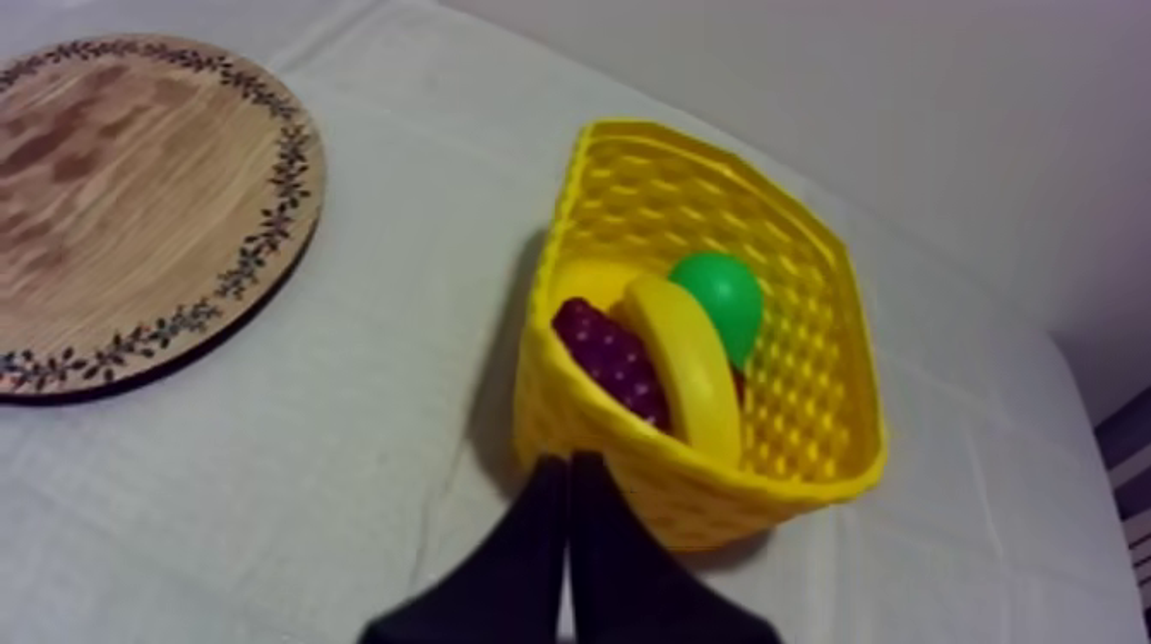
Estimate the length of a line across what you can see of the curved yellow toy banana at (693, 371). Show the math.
Real size ≈ 3.5 cm
Edge pixels: (662, 385), (726, 358)
Size in pixels = √((726 - 662)² + (385 - 358)²) = 69 px
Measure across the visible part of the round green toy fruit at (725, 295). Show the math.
Real size ≈ 6.4 cm
Edge pixels: (695, 253), (756, 338)
Size in pixels = √((756 - 695)² + (338 - 253)²) = 105 px
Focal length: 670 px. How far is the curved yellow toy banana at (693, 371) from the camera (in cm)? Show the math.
Depth = focal length · real size / size in pixels = 670 · 3.5 / 69 = 34.0 cm
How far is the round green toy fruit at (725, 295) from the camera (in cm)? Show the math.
Depth = focal length · real size / size in pixels = 670 · 6.4 / 105 = 40.8 cm
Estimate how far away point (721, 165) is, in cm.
39.1
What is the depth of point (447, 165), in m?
0.443
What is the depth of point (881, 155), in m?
0.639
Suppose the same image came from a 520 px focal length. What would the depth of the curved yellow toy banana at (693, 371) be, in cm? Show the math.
Depth = focal length · real size / size in pixels = 520 · 3.5 / 69 = 26.4 cm
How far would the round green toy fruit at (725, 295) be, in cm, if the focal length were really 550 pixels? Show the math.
Depth = focal length · real size / size in pixels = 550 · 6.4 / 105 = 33.5 cm
